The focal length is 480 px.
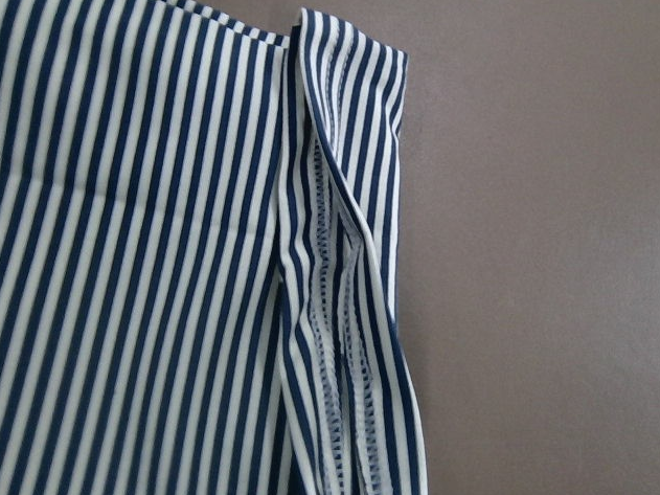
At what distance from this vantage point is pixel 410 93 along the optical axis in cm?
21.1

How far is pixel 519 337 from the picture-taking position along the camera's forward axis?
21.0 centimetres

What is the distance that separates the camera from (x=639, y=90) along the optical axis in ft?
0.855

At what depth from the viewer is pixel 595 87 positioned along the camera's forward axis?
9.83 inches

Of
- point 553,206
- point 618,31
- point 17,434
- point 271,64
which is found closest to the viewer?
point 17,434

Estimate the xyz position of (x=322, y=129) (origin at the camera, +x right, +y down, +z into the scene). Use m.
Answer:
(-0.003, -0.042, 0.171)

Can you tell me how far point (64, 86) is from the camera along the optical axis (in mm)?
157

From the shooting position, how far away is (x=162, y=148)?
16.5cm

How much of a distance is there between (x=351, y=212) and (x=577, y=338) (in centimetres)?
12.8

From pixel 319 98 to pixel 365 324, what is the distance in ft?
0.269

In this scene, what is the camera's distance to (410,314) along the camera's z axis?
0.637 ft

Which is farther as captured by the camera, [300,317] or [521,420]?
[521,420]

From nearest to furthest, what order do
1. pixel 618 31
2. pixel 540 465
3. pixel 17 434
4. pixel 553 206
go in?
pixel 17 434 < pixel 540 465 < pixel 553 206 < pixel 618 31

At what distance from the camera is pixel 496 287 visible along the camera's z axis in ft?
0.688

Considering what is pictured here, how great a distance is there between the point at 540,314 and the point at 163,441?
0.531 feet

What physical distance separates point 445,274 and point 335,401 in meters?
0.073

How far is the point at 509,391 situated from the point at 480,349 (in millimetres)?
22

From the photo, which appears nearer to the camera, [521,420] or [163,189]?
[163,189]

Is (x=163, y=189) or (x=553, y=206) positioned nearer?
(x=163, y=189)

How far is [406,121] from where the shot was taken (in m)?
0.208

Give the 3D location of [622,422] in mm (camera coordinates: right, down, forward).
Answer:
(134, 80, 221)

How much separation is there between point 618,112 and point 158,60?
228 mm

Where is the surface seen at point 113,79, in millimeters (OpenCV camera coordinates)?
(-73, -56, 162)
